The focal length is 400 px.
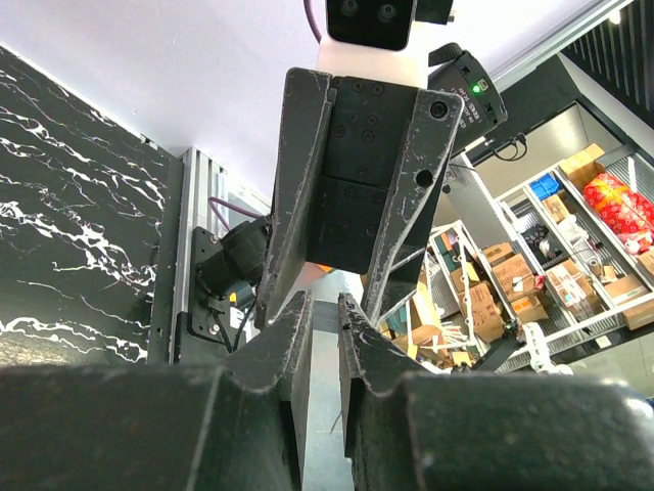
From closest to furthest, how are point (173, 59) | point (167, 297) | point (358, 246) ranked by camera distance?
point (358, 246)
point (167, 297)
point (173, 59)

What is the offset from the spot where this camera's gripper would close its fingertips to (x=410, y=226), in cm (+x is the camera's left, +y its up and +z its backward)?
(-3.7, 2.9, -2.4)

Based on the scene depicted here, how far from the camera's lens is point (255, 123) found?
30.94 inches

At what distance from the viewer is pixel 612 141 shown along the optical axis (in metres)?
3.873

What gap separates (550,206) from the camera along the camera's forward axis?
396.4cm

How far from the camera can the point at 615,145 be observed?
3.852 m

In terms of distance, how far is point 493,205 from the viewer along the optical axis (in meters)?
1.033

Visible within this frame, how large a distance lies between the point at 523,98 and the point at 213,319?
0.886 meters

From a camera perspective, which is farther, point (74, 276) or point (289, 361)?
point (74, 276)

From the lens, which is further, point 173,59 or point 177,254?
point 173,59

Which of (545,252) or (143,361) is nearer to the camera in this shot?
(143,361)

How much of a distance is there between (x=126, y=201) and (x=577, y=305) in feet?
13.254

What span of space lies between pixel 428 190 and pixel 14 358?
15.61 inches

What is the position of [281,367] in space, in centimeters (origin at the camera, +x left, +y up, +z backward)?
(1.0, -2.4, -8.1)

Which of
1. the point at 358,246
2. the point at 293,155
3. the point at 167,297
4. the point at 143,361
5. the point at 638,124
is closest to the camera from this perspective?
the point at 293,155

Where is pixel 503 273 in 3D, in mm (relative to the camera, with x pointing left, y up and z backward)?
(-1770, -247, -4020)

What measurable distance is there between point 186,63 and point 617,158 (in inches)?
170.44

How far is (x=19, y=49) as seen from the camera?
55.2 cm

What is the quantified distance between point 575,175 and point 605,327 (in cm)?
147.2

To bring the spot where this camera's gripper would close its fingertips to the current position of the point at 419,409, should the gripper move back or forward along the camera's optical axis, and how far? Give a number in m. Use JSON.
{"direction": "back", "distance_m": 0.108}

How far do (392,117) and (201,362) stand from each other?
44.2 cm

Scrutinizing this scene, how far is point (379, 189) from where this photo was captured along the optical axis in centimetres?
20.7

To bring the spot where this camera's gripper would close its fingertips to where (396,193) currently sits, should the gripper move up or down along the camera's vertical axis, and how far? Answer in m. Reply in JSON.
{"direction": "up", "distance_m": 0.044}

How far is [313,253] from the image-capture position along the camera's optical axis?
8.89 inches

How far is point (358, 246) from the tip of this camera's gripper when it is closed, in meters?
0.076

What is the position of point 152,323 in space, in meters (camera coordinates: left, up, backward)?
(0.222, -0.094, -0.502)

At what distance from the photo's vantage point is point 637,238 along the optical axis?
3.406 m
